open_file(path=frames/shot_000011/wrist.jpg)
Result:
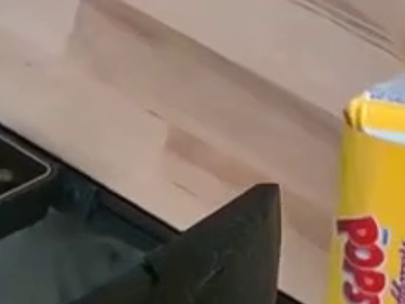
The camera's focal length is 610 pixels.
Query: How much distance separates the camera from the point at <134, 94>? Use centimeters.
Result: 32.3
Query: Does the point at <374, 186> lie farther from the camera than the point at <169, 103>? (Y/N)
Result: N
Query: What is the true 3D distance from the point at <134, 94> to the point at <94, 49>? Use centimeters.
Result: 3.1
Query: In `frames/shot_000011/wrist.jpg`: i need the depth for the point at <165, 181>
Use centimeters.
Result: 32.9
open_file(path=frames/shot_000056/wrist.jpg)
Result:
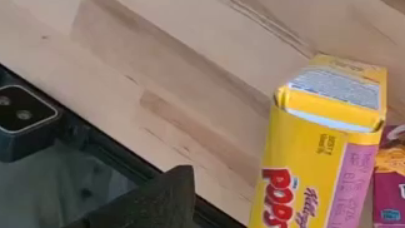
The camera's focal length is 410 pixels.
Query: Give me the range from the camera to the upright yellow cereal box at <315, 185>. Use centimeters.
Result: 13.5
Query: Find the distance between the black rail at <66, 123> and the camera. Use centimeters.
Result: 33.9
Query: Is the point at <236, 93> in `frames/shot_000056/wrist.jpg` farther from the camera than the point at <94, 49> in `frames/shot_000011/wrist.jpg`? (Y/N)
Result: N
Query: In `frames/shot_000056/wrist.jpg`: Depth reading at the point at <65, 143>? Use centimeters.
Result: 34.5
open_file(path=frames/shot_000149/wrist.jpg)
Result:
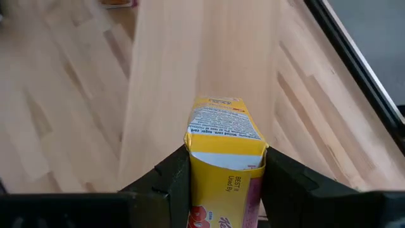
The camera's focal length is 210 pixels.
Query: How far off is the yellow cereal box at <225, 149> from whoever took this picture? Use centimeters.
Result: 8.4
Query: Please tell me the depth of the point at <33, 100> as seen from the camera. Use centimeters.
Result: 42.1
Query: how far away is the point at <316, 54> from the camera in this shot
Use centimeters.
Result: 42.8
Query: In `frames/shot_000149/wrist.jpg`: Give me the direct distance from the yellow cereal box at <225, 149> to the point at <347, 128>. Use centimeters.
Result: 43.5
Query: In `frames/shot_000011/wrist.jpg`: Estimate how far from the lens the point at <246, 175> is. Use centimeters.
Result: 30.4
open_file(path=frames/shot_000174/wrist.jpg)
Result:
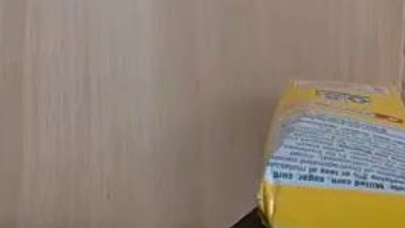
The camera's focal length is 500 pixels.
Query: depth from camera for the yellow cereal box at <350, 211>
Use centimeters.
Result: 8.1
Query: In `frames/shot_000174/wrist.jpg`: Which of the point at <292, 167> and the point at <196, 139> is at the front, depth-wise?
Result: point at <292, 167>
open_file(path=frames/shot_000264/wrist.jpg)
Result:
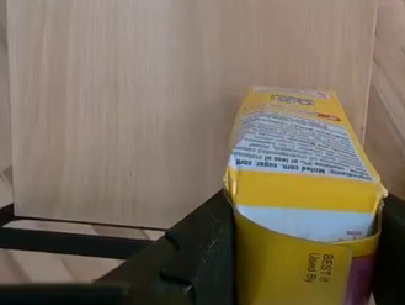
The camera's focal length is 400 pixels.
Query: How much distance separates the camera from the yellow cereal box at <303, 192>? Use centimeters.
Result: 8.5
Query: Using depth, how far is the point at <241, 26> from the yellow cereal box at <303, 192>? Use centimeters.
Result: 13.9
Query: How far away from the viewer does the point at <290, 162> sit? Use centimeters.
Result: 9.3
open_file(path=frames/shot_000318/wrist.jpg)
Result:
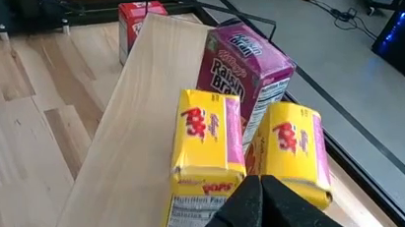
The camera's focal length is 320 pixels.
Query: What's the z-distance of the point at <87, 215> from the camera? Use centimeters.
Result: 27.1
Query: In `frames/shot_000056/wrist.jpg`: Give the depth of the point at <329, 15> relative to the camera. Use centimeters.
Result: 23.8
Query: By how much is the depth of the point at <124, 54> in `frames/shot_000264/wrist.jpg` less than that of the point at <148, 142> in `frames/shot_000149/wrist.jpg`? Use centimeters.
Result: 4.9
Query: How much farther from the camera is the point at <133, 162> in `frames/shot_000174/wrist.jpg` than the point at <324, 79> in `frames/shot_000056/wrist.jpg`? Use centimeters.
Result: 6.9
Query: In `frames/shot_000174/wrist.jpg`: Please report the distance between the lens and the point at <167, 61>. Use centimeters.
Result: 22.1
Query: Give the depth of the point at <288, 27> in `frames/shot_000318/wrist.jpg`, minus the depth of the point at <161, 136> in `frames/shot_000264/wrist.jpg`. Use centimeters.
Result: 267.4
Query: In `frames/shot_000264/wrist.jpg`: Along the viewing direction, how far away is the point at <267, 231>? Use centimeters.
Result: 8.5
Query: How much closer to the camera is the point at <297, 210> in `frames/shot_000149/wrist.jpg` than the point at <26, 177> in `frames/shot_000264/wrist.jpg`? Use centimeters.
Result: 18.6
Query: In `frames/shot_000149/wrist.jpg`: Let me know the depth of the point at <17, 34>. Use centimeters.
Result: 43.2
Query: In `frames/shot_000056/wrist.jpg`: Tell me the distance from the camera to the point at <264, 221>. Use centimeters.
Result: 14.8
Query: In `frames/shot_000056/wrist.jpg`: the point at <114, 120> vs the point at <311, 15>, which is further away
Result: point at <114, 120>
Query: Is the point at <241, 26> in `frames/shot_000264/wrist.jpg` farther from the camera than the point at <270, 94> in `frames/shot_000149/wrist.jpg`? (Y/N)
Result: N
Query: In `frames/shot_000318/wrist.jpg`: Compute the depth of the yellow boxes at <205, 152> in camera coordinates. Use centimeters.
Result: 17.7
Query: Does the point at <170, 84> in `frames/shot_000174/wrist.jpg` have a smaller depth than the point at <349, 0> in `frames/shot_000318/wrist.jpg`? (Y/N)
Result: Y
